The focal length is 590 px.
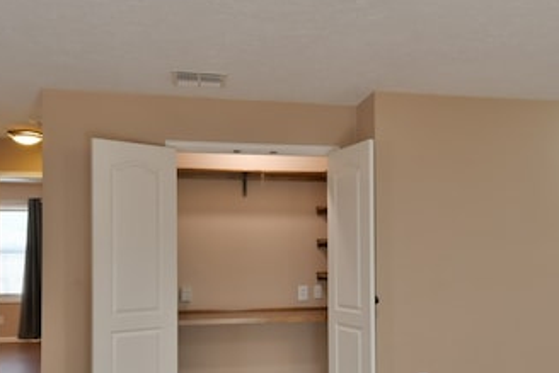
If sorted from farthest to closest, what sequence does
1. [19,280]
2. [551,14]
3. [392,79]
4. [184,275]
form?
[19,280], [184,275], [392,79], [551,14]

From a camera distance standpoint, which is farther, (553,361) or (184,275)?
(184,275)

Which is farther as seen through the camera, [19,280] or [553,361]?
[19,280]

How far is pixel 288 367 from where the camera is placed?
215 inches

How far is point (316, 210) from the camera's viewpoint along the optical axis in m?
5.77

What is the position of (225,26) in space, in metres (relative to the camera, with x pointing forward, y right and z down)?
(3.32, -0.29, -0.86)

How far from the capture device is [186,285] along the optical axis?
5.49 metres

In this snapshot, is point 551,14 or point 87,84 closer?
point 551,14

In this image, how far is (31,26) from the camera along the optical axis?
10.9 ft

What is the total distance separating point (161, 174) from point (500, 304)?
111 inches

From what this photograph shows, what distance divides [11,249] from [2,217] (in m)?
0.52

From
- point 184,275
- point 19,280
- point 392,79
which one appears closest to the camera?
point 392,79

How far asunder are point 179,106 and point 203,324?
72.9 inches

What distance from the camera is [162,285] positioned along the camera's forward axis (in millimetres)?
4451

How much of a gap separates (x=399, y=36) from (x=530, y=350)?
2.69m

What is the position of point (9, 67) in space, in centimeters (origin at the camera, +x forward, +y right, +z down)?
(402, -176, -77)

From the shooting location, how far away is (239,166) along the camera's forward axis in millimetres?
5566

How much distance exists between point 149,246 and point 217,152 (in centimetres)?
97

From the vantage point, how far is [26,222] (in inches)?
366

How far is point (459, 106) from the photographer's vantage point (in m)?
4.62

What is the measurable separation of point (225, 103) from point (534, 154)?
249cm

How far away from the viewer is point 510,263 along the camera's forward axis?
4.52m

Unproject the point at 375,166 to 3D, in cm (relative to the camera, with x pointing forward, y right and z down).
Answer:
(448, 74, -15)
